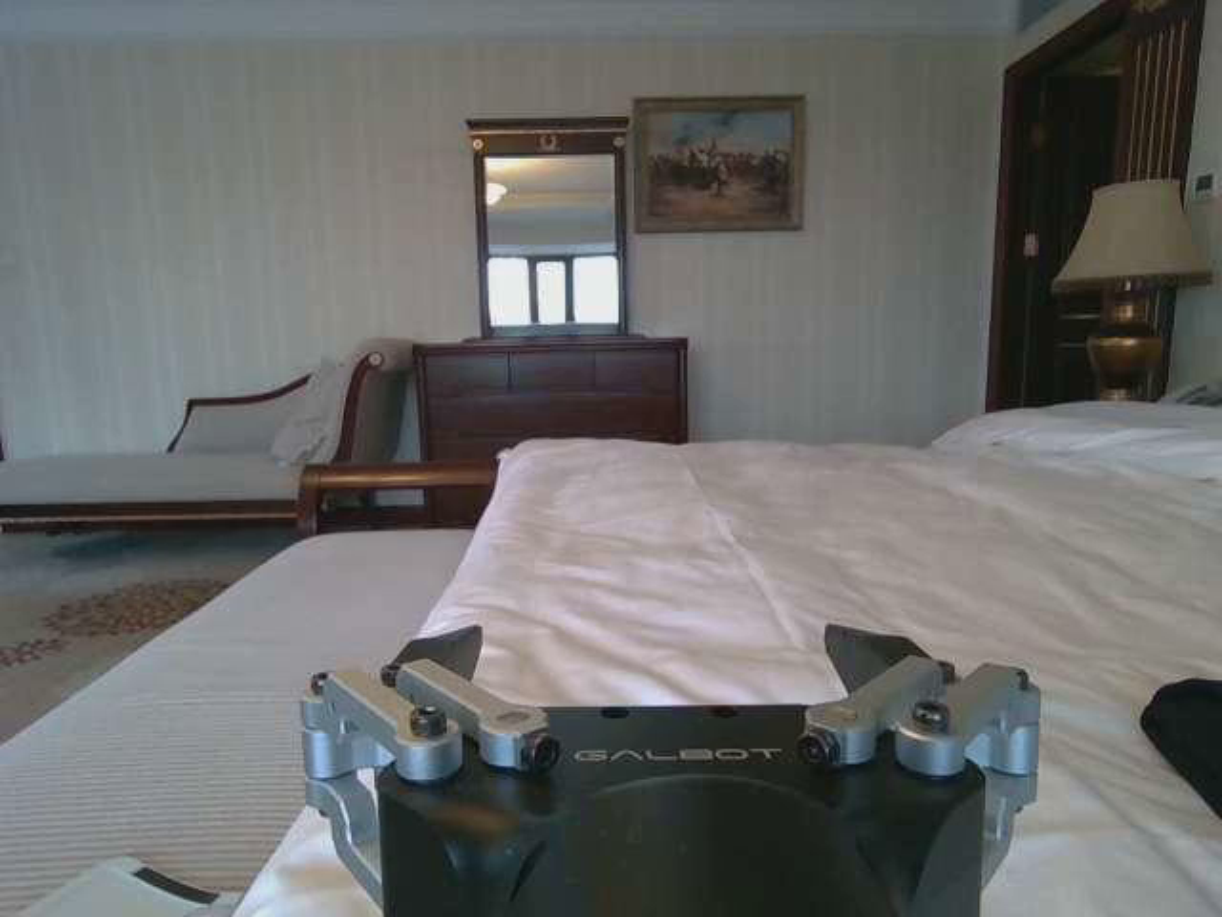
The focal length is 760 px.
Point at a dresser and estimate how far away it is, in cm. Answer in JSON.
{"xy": [489, 396], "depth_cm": 317.0}
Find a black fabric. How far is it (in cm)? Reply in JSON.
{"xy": [1180, 721], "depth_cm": 40.8}
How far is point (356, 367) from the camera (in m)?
2.891
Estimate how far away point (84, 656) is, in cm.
210.7
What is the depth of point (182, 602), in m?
2.563
